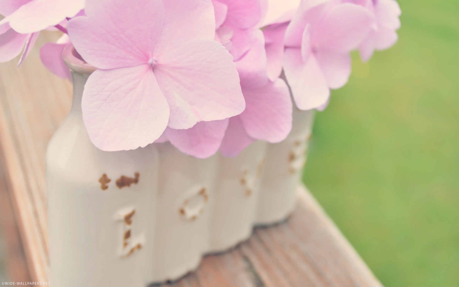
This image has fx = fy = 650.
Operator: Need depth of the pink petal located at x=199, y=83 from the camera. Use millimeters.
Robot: Close to 209 mm.
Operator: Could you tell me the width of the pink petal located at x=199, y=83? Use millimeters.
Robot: It's about 25 mm across.
